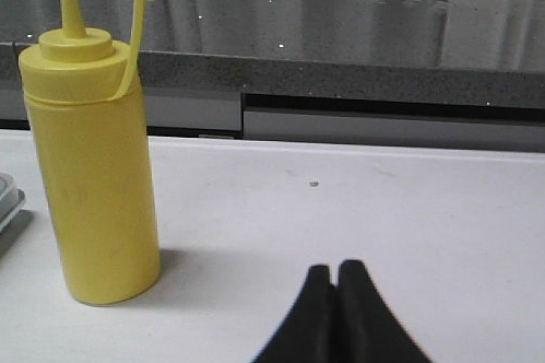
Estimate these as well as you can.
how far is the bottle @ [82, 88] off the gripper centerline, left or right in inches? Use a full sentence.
The left/right displacement of the bottle relative to the tool tip is 5.6 in to the left.
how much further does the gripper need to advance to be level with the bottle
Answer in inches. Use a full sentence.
The approach depth from the fingertips to the bottle is about 7.5 in.
